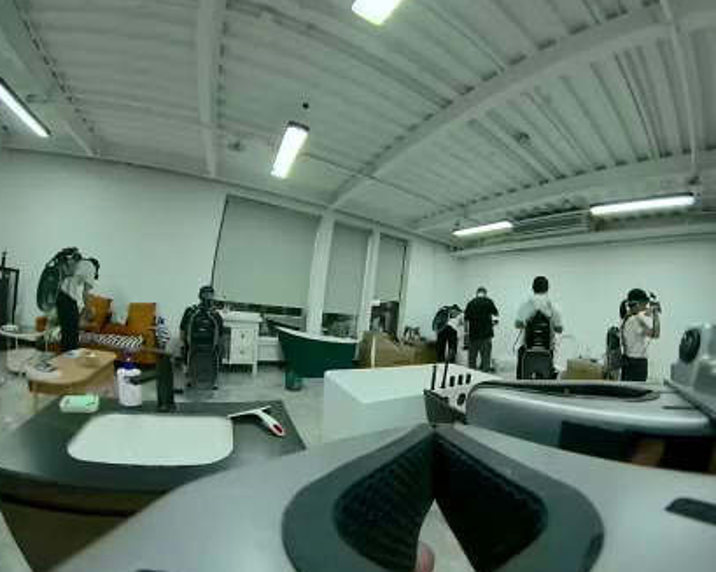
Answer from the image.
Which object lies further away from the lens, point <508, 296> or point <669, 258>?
point <508, 296>
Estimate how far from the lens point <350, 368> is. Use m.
4.1 m
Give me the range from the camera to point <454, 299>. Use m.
5.6 m
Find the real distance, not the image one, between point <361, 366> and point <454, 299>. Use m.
2.6 m
